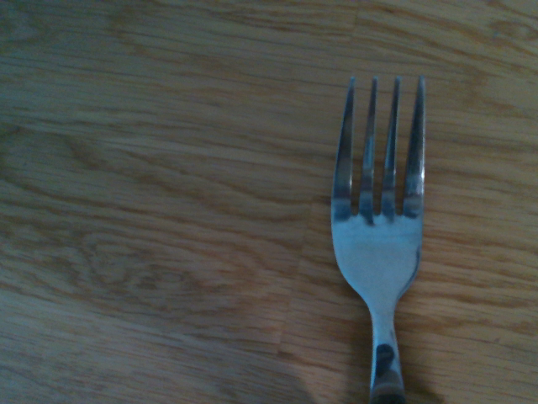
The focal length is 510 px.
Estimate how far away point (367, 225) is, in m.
0.15
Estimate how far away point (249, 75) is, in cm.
16.7
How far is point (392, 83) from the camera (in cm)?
16.5
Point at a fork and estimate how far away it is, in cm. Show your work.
Pixel: (378, 252)
Opposite edges: (332, 237), (421, 241)
Apparent size = sqrt((421 - 332)^2 + (241 - 237)^2) = 89 px
Actual size: about 2.6 cm
Depth = focal length * actual size / apparent size = 510 * 2.6 / 89 = 14.9 cm
